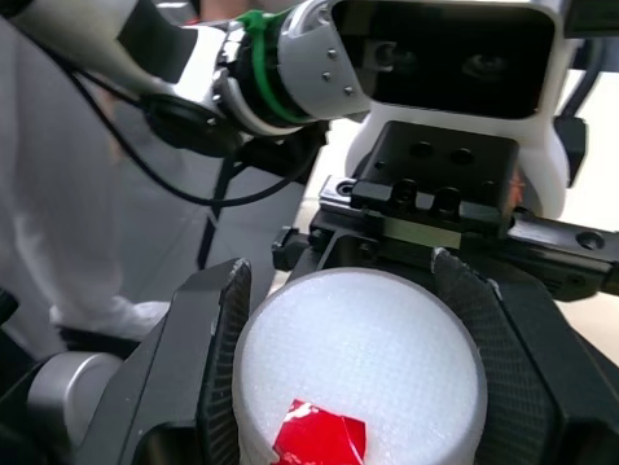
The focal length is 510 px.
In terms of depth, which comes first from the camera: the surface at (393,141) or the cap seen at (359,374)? The cap seen at (359,374)
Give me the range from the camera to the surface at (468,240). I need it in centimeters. Approx. 12.5 centimeters
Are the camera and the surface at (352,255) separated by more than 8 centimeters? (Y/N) Y
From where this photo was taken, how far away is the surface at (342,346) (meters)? Approx. 0.077 meters
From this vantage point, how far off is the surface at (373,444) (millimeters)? Approx. 66 millimeters
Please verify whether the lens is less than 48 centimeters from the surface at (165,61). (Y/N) Y
